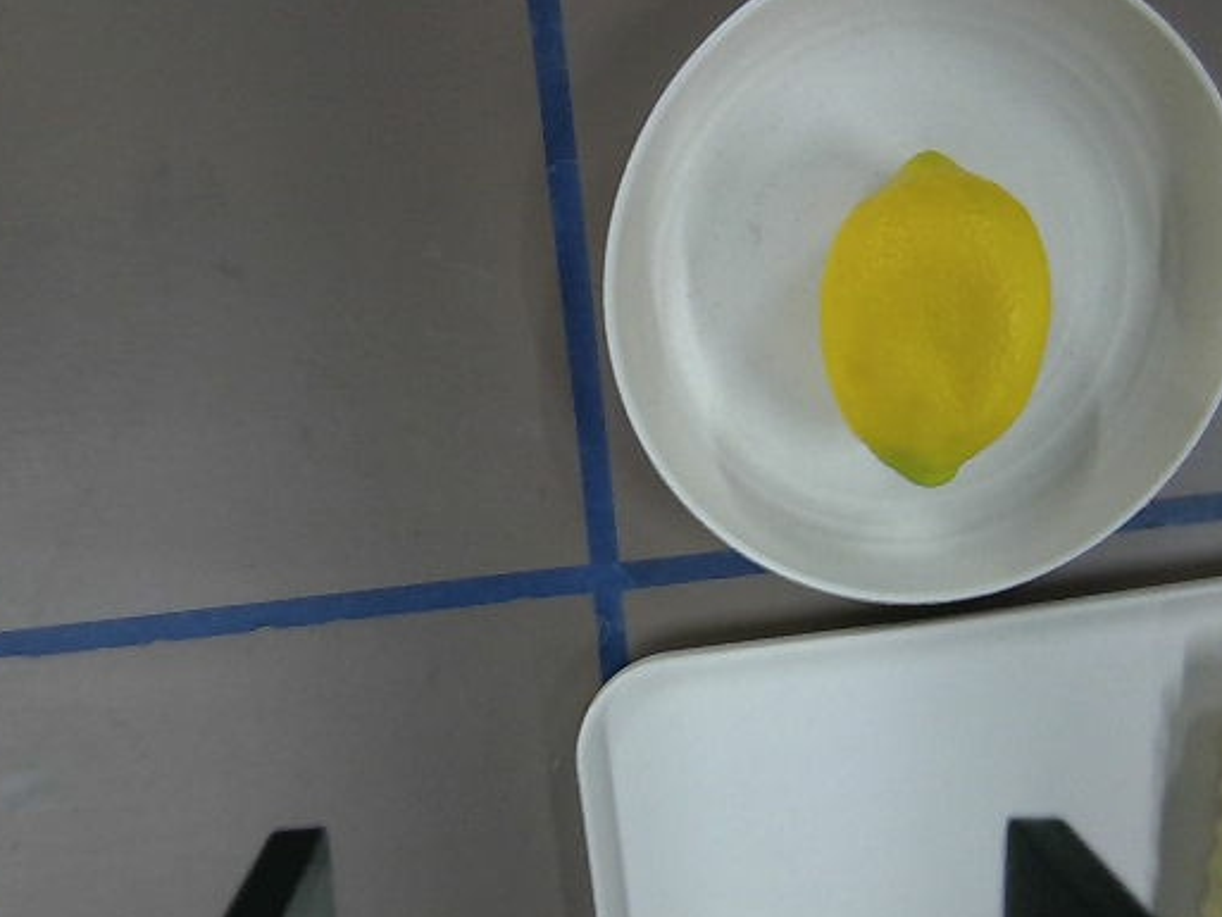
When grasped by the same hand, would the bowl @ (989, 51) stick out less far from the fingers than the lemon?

no

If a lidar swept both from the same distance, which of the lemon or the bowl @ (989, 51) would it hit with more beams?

the bowl

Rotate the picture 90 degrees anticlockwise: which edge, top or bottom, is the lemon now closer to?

top

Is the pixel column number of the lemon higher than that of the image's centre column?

yes

